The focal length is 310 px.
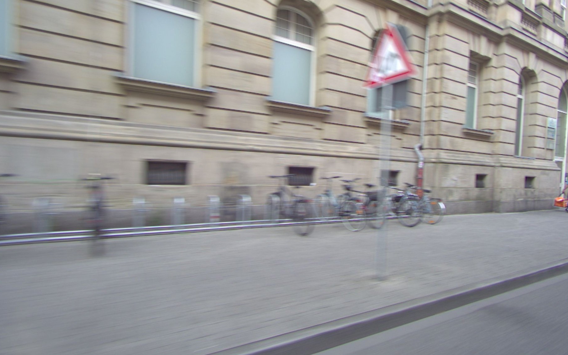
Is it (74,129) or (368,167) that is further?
(368,167)

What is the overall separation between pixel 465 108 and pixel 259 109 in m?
9.08

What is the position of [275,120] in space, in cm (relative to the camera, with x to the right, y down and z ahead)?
(-23, -142, 797)

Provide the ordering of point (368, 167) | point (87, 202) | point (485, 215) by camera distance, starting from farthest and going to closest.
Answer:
point (485, 215)
point (368, 167)
point (87, 202)

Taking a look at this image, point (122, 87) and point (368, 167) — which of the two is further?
point (368, 167)

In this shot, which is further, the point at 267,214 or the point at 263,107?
the point at 263,107

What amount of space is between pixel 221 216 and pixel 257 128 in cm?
229

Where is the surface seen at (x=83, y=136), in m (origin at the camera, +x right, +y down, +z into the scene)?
(-3.68, -0.72, 5.65)

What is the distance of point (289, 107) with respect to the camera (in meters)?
7.99

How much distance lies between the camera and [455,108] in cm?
1078

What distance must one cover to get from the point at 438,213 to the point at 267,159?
15.6ft

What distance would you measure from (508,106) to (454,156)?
3.92 meters

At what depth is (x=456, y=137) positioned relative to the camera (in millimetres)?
10909

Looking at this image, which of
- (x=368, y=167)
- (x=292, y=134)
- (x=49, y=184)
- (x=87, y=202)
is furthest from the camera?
(x=368, y=167)

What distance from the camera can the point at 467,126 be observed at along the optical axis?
12.0 meters

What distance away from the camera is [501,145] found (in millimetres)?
11983

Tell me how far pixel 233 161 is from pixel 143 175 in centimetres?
194

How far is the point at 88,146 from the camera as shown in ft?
18.7

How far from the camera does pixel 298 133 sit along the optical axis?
8384 millimetres

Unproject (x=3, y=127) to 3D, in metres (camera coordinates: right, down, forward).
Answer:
(-4.67, -0.80, 5.15)

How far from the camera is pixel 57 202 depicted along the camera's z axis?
5.53m

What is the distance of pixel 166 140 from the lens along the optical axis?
6.48 meters

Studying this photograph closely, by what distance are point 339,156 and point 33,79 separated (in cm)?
699
